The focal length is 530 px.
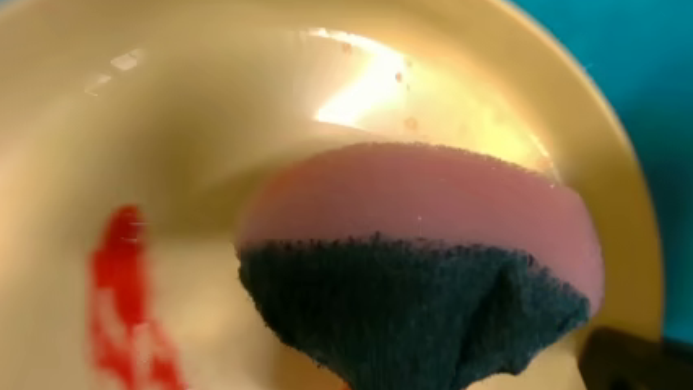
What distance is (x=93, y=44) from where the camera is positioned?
0.128 metres

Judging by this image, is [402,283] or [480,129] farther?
[480,129]

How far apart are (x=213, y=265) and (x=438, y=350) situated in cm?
8.7

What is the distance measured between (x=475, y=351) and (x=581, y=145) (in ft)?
0.316

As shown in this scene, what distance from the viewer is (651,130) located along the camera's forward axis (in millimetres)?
146

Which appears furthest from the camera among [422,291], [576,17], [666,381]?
[576,17]

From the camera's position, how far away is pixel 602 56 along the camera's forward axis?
14.1 cm

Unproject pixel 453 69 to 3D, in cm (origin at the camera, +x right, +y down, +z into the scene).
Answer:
(2.9, -3.3, 14.0)

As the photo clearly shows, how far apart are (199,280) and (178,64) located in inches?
2.17

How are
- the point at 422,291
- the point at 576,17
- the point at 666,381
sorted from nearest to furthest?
the point at 422,291, the point at 666,381, the point at 576,17

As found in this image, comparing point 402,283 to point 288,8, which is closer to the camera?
point 402,283

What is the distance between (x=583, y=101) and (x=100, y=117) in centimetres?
12.5

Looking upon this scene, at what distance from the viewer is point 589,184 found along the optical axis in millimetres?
150

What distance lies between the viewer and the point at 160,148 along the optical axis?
13.6 cm

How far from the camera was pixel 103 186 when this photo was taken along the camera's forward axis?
137mm

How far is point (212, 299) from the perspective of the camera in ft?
0.474

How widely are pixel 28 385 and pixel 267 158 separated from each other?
0.278ft

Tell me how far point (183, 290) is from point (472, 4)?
105 millimetres

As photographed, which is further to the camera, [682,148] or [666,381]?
[682,148]

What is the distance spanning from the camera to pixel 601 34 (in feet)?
0.460

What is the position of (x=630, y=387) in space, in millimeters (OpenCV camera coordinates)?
(75, 51, 130)

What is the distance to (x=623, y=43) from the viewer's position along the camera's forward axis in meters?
0.141

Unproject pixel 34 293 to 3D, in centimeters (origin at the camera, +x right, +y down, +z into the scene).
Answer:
(-7.7, 2.5, 13.9)
